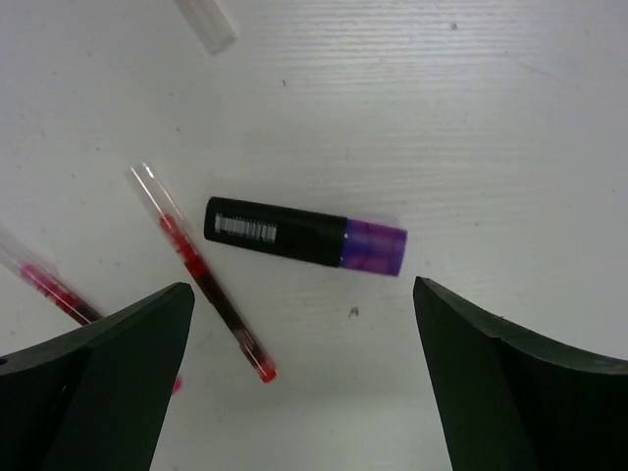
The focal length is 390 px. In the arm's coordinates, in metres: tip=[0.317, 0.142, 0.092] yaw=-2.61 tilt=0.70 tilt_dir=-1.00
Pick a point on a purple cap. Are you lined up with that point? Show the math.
Purple cap: at (374, 247)
Going straight down, the gripper lands at: (310, 257)
Error right in the picture ~ 0.033 m
Error up in the picture ~ 0.005 m
Picture right, in the arm's axes = (cos(yaw), sin(yaw)) = (cos(-2.61), sin(-2.61)) = (-0.862, -0.507)
Picture up, in the arm's axes = (-sin(yaw), cos(yaw)) = (0.507, -0.862)
Move = error right * picture right + error up * picture up = 0.033 * (-0.862, -0.507) + 0.005 * (0.507, -0.862) = (-0.026, -0.021) m
New position = tip + move = (0.317, 0.142) + (-0.026, -0.021) = (0.291, 0.121) m
Length of the move = sqrt((-0.026)**2 + (-0.021)**2) = 0.033 m
Lined up (within 0.02 m)? 0.033 >= 0.02, so no
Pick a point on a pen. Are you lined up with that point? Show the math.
Pen: at (153, 195)
Going straight down, the gripper lands at: (310, 257)
Error right in the picture ~ -0.084 m
Error up in the picture ~ 0.032 m
Picture right, in the arm's axes = (cos(yaw), sin(yaw)) = (cos(-2.61), sin(-2.61)) = (-0.862, -0.507)
Picture up, in the arm's axes = (-sin(yaw), cos(yaw)) = (0.507, -0.862)
Move = error right * picture right + error up * picture up = -0.084 * (-0.862, -0.507) + 0.032 * (0.507, -0.862) = (0.089, 0.015) m
New position = tip + move = (0.317, 0.142) + (0.089, 0.015) = (0.406, 0.157) m
Length of the move = sqrt(0.089**2 + 0.015**2) = 0.090 m
Lined up (within 0.02 m)? 0.090 >= 0.02, so no
